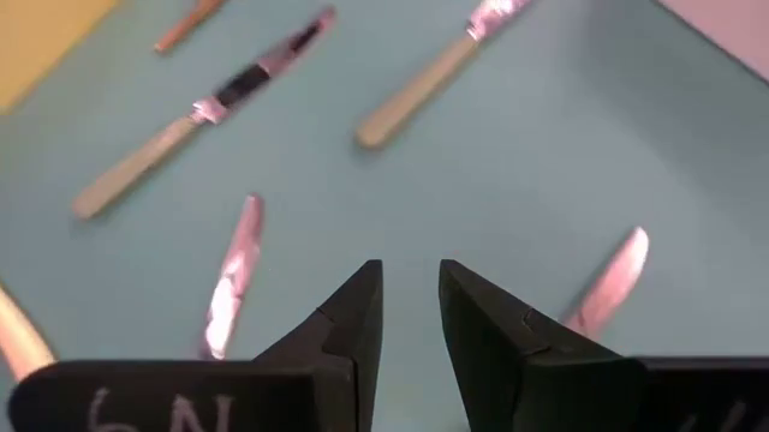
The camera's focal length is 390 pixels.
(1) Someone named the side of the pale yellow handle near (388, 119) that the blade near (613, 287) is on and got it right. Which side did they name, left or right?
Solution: Right.
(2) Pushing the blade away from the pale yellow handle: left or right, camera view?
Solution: Right.
